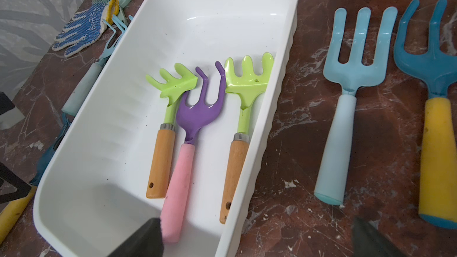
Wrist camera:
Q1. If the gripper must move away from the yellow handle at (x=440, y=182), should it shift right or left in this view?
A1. left

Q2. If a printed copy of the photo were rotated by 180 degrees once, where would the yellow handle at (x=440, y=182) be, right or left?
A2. left

